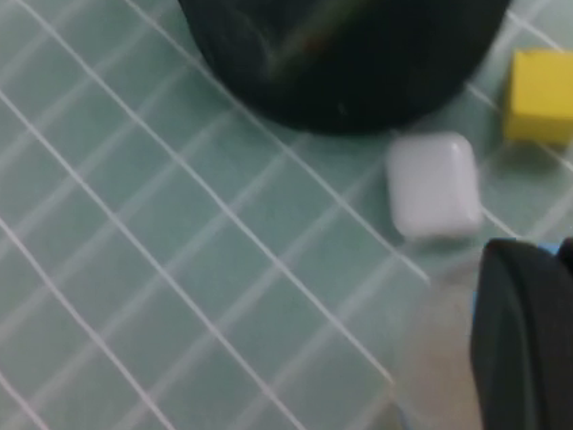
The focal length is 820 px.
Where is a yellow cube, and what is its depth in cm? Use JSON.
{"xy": [546, 110], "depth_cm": 40.0}
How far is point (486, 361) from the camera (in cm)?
10.5
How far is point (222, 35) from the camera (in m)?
0.407
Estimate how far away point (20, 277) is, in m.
0.447
